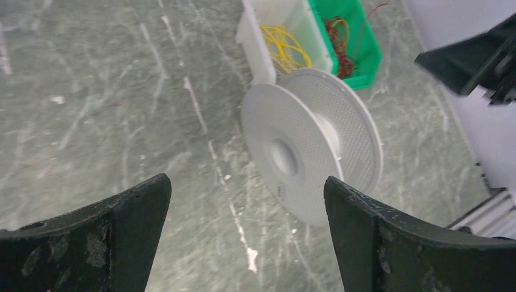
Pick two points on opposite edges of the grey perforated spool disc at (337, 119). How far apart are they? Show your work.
Physical size ≈ 16.1 cm
Opposite edges: (303, 69), (378, 179)
Apparent size = sqrt((378 - 303)^2 + (179 - 69)^2) = 133 px
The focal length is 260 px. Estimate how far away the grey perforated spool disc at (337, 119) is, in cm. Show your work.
Depth = focal length * physical size / apparent size = 260 * 16.1 / 133 = 31.5 cm
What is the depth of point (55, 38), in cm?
37.5
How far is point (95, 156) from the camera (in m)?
0.36
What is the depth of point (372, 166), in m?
0.30
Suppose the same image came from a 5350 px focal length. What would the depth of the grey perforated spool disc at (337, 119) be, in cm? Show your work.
Depth = focal length * physical size / apparent size = 5350 * 16.1 / 133 = 647.6 cm
